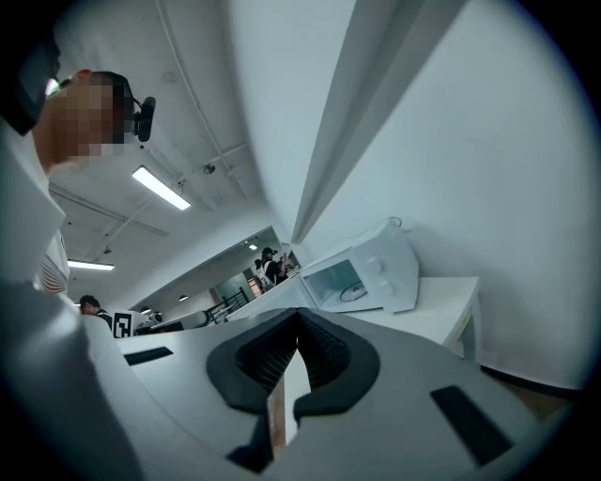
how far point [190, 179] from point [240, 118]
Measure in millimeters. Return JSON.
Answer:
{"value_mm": 1561}
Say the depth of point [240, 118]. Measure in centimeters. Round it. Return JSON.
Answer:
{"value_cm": 155}
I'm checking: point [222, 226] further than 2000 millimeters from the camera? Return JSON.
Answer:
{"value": true}
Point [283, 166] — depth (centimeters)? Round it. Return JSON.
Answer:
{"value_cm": 115}
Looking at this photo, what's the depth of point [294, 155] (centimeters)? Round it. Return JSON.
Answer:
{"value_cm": 84}
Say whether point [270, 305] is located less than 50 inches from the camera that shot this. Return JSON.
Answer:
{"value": true}
